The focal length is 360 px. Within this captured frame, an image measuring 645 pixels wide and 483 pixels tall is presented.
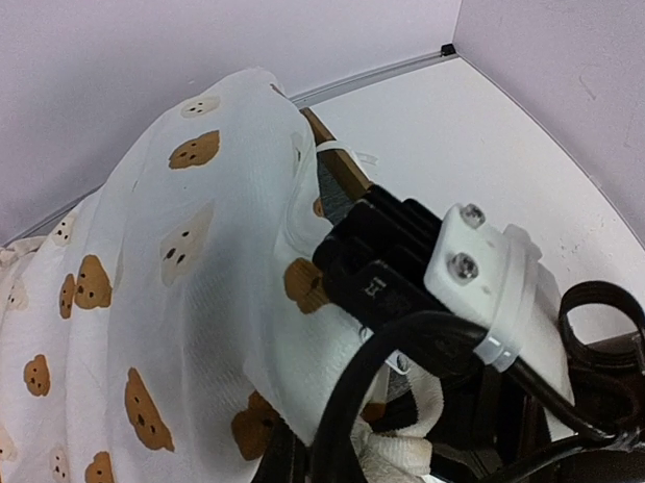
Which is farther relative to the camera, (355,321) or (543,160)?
(543,160)

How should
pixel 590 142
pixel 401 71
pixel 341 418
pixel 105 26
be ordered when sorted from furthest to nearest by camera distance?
pixel 401 71 → pixel 590 142 → pixel 105 26 → pixel 341 418

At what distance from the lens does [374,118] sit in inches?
21.20

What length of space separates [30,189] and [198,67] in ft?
1.100

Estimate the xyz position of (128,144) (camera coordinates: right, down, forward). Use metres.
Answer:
(-0.303, -0.151, 0.483)

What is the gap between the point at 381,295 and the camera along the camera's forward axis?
8.3cm

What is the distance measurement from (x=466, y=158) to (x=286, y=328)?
48.2 cm

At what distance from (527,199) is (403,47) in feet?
1.233

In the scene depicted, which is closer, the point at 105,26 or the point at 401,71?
the point at 105,26

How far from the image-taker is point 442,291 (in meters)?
0.077

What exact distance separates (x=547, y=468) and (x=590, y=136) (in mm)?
596

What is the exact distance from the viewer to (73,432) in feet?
0.589

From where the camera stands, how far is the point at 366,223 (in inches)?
3.37

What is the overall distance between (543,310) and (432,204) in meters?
0.390

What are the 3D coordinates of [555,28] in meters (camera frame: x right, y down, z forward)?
(0.385, -0.346, 0.420)

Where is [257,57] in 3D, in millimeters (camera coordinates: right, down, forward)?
(-98, -280, 484)

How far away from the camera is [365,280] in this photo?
0.083 metres

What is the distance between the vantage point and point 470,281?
79 millimetres

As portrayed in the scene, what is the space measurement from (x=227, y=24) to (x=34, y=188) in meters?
0.394

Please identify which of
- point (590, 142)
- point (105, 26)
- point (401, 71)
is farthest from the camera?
point (401, 71)

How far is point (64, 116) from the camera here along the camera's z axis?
0.382 meters

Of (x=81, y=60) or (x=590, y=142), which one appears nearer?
(x=81, y=60)

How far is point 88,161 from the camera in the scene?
0.461 metres
